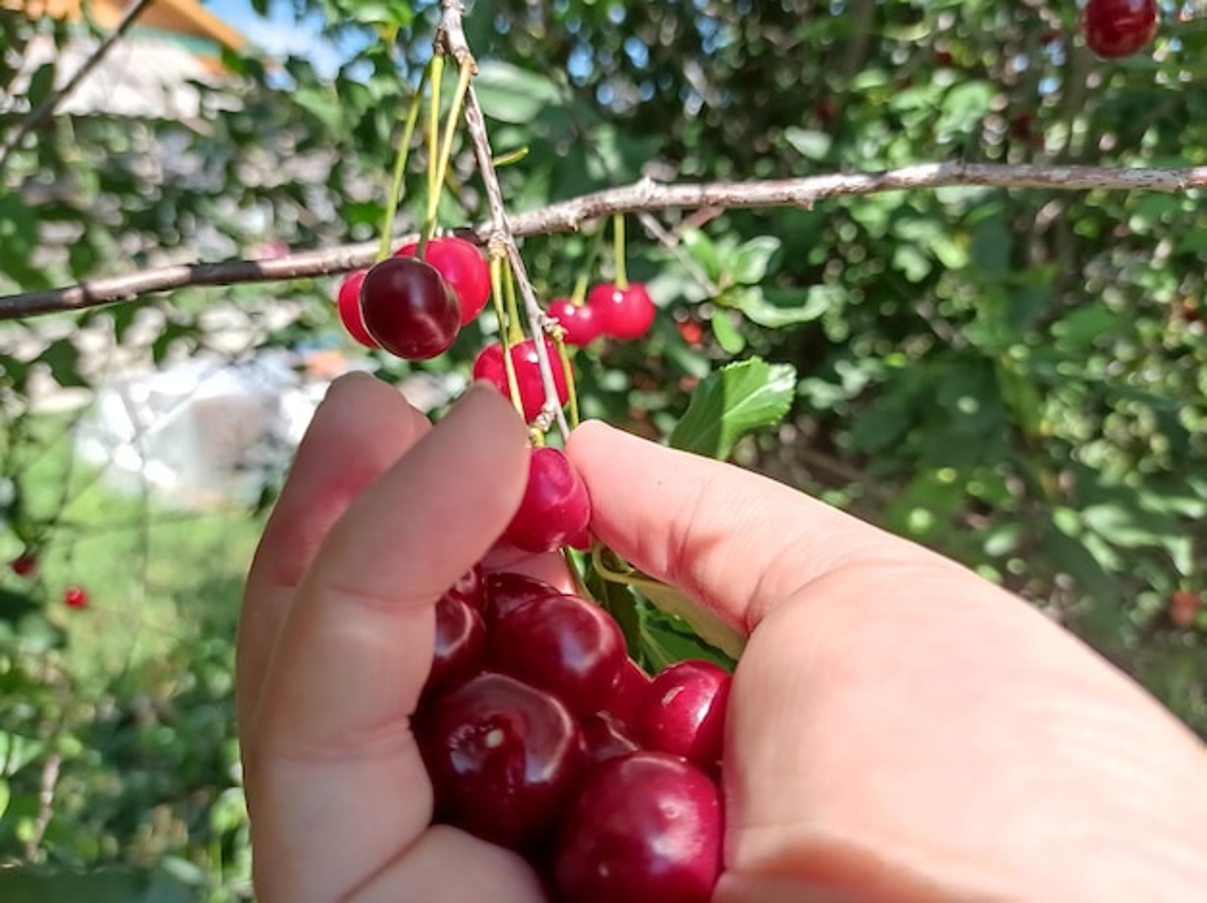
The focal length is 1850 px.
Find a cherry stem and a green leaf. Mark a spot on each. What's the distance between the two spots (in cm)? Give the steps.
Cherry stem: at (402, 164), depth ≈ 27.3 cm
Green leaf: at (735, 406), depth ≈ 28.2 cm
Gap across the image ≈ 6.1 cm
Depth gap = 28.2 - 27.3 = 0.9 cm
Distance = √(gap across the image² + depth gap²) = √(6.1² + 0.9²) = 6.2 cm
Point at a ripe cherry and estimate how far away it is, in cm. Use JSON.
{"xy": [500, 759], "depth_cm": 22.2}
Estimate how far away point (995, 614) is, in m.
0.229
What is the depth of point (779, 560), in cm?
25.3
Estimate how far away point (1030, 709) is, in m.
0.219
